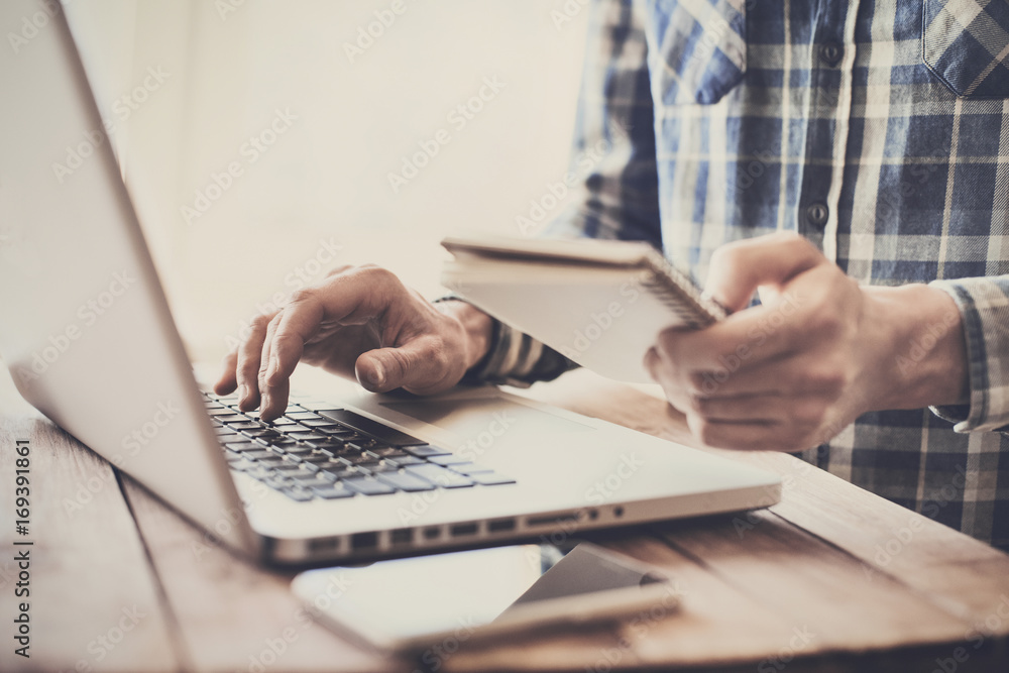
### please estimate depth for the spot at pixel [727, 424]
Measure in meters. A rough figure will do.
0.49m.

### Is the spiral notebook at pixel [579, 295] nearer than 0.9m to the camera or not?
Yes.

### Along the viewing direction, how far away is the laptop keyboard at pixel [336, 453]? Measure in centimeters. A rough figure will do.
46cm.

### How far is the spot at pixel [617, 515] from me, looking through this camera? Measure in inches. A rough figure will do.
16in.

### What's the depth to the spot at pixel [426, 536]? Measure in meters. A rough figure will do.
0.38m.

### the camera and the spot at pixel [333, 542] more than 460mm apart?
No.

